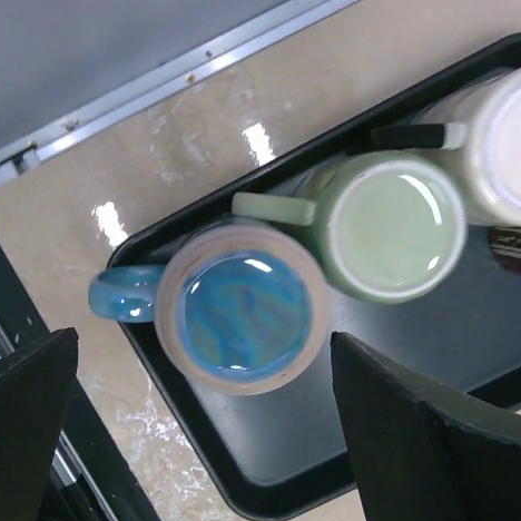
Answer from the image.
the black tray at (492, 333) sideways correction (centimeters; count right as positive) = +21
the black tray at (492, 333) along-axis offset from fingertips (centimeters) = 10
